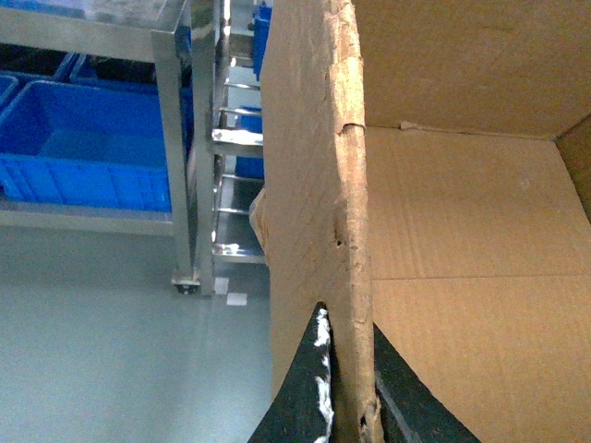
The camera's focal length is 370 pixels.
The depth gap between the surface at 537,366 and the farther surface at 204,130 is 50.1cm.
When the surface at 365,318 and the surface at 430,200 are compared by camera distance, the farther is the surface at 430,200.
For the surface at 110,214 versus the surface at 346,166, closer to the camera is the surface at 346,166.
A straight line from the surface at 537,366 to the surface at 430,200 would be 15.0cm long.
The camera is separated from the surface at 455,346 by 27.0cm.
